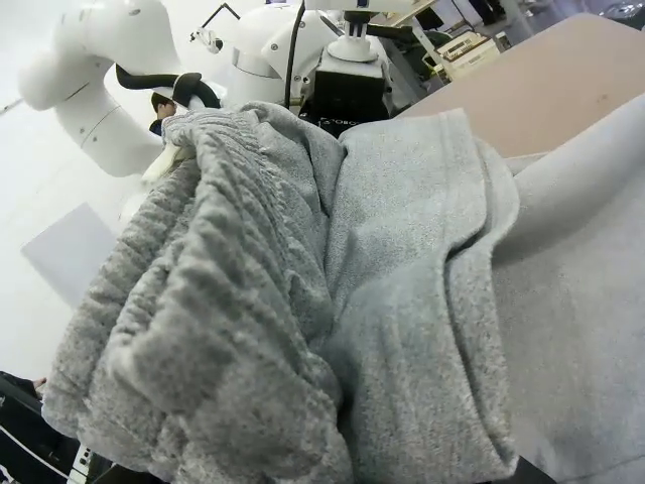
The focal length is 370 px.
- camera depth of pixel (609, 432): 143 mm.
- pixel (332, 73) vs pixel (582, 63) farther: Pixel (582, 63).
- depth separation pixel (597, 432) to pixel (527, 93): 278 mm.
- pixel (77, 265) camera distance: 750 mm.
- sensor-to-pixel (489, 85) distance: 517 mm.
